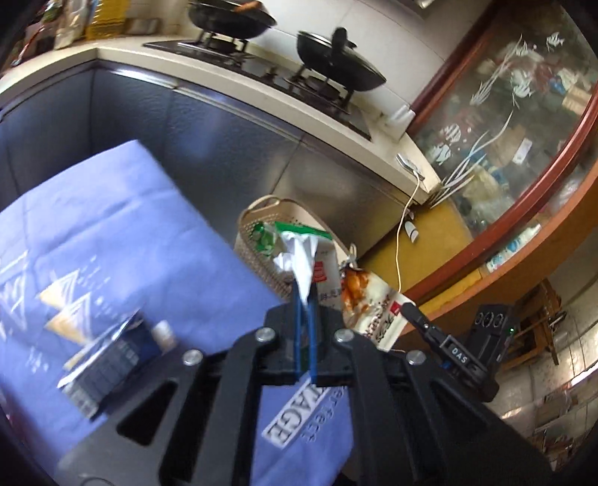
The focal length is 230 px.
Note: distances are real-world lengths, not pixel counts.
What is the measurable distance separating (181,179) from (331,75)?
0.563 m

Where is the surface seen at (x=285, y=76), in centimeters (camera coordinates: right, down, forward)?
(-5.9, -52.1, 61.7)

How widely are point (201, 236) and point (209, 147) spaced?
0.397m

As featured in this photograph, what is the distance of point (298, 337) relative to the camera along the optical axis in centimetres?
7.8

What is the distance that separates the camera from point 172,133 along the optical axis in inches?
21.16

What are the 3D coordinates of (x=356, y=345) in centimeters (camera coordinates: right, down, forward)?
(1.8, 3.8, 7.2)

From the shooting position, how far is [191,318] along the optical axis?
8.63 inches

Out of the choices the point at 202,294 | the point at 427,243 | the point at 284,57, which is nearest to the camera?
the point at 202,294

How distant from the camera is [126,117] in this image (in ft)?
1.608

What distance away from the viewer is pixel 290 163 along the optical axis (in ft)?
1.916

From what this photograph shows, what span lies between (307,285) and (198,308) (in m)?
0.181

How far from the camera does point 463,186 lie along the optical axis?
1.647 feet

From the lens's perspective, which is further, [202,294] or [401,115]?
[401,115]

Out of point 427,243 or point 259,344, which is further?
point 427,243

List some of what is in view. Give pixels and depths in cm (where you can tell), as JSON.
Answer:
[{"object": "white cable", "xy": [397, 242]}, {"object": "dark blue carton", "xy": [108, 359]}, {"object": "blue tablecloth", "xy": [112, 239], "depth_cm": 20.7}, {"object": "glass-fronted cabinet", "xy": [516, 123]}]

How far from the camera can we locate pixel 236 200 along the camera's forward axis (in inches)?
27.13

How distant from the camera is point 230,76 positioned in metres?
0.434

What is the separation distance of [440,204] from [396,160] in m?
0.179
